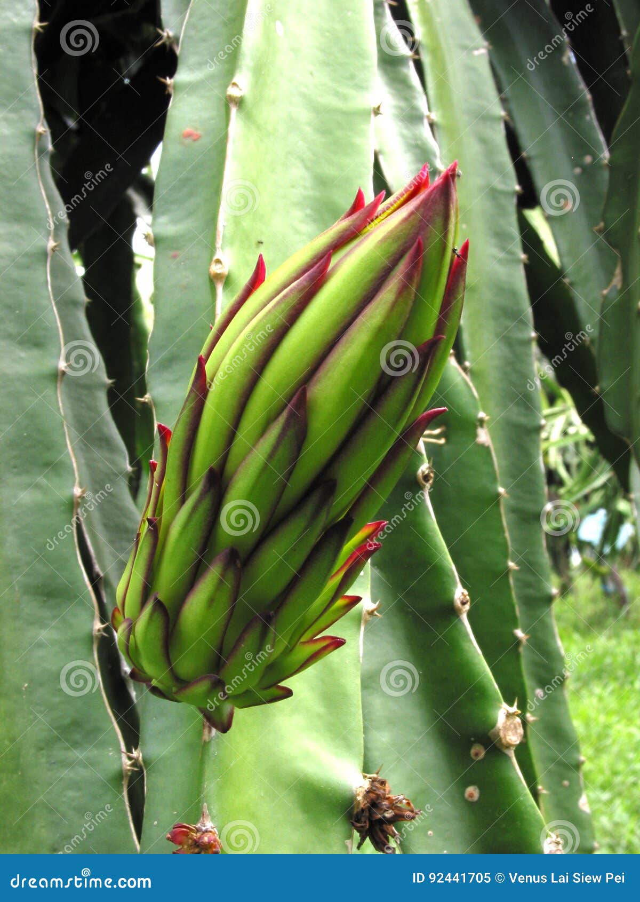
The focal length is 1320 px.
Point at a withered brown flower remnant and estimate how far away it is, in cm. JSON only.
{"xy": [381, 814], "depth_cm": 32.4}
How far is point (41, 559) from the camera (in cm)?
38.6
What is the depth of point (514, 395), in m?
0.478
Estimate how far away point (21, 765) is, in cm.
36.5
